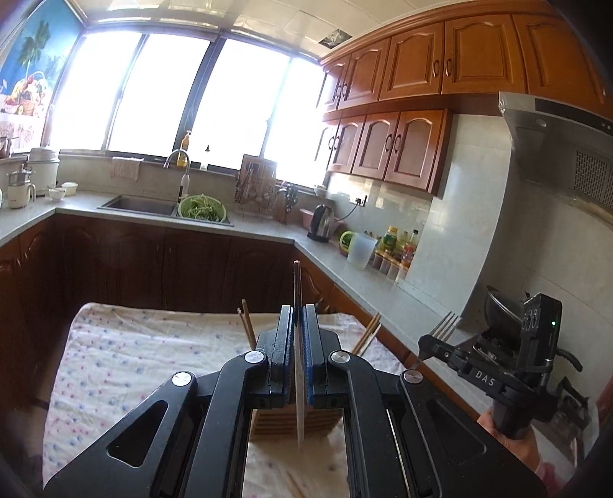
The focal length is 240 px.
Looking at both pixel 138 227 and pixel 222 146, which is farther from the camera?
pixel 222 146

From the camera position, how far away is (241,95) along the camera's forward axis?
157.7 centimetres

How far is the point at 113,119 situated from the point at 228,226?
1.375 metres

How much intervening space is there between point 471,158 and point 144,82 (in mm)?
2197

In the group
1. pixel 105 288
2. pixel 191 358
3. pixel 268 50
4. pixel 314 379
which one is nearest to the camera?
pixel 314 379

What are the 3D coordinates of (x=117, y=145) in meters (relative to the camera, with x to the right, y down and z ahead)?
(-1.388, -0.828, 1.325)

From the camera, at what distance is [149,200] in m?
1.351

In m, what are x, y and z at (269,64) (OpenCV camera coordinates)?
(-0.215, -1.594, 1.541)

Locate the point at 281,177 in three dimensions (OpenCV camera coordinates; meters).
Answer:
(-0.110, -0.625, 1.934)

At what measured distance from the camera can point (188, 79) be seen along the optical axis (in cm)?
135.9

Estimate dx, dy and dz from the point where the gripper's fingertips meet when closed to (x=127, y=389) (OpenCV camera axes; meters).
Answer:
(-0.286, 0.202, 0.147)

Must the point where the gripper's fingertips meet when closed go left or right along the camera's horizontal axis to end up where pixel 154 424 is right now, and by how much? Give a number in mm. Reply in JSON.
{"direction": "left", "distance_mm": 40}

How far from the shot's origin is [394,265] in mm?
1112

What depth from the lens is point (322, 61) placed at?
153.8 centimetres

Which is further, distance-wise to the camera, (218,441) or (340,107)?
(340,107)

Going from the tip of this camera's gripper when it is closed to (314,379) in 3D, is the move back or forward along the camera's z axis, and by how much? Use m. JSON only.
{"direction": "back", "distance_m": 0.061}

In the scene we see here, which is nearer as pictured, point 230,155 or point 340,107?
point 340,107

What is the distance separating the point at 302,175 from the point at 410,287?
4.579ft

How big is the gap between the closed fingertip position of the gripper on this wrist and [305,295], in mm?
1059

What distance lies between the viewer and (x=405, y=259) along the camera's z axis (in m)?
1.157

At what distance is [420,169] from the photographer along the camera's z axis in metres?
0.927

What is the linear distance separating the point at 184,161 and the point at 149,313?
1307mm

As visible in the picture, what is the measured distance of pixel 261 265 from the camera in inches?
53.03

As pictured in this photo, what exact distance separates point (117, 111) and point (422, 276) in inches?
91.07

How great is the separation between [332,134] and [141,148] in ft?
4.854

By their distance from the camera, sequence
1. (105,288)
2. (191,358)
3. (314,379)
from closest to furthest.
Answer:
1. (314,379)
2. (191,358)
3. (105,288)

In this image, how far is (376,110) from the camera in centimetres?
115.0
